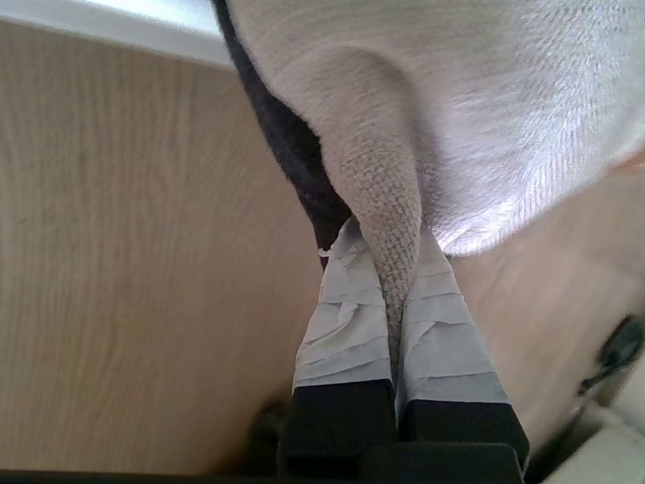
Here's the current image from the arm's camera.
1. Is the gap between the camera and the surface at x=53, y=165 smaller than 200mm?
No
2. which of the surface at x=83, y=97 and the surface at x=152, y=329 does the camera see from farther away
The surface at x=152, y=329
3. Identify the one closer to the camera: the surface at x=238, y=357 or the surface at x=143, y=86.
The surface at x=143, y=86
